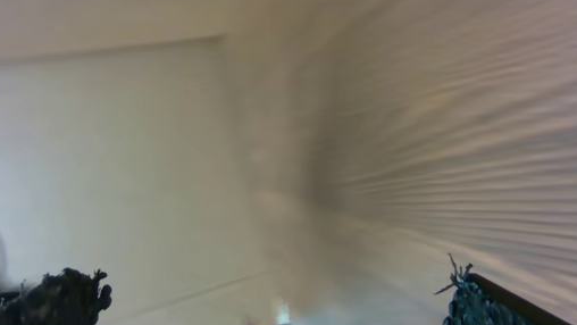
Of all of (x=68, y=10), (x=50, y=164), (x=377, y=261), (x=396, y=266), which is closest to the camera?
(x=396, y=266)

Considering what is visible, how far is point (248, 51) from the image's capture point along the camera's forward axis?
0.68 meters

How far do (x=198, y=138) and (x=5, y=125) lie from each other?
389 millimetres

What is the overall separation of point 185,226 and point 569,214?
781 millimetres

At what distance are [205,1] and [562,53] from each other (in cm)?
57.9

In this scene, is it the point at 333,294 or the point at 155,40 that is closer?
the point at 333,294

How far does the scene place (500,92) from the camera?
230 mm

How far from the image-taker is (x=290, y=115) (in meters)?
0.56

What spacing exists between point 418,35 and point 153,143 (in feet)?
2.28

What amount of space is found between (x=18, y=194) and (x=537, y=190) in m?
0.86

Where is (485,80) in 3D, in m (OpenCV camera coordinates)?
(0.125, -0.053, 0.237)

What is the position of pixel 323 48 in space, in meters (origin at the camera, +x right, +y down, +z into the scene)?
(0.039, -0.130, 0.421)

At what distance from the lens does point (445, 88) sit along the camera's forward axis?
0.27 m

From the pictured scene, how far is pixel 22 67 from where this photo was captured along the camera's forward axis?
0.72m

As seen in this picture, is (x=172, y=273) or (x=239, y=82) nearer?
(x=239, y=82)

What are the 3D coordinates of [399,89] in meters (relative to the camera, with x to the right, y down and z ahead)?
(0.094, -0.063, 0.317)

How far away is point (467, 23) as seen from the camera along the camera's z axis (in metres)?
0.24

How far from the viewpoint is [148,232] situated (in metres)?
0.83

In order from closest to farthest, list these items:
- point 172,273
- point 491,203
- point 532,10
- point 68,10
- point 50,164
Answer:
point 532,10 < point 491,203 < point 68,10 < point 50,164 < point 172,273

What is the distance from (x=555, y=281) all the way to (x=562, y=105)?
107mm

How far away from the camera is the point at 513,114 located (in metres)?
0.22

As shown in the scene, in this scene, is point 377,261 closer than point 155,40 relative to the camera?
Yes

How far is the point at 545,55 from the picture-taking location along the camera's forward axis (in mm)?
200
